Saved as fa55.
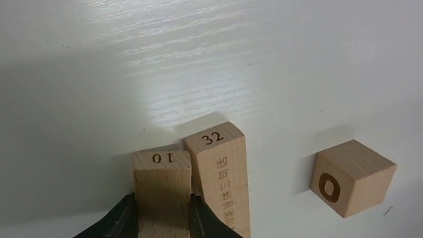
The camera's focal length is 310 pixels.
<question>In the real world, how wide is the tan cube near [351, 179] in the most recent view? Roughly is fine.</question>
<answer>0.05 meters</answer>
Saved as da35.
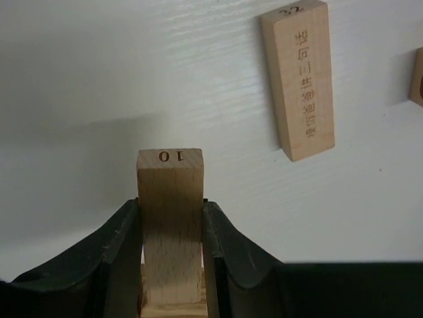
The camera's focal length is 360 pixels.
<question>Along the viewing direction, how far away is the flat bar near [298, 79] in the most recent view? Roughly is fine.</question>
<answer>0.16 meters</answer>
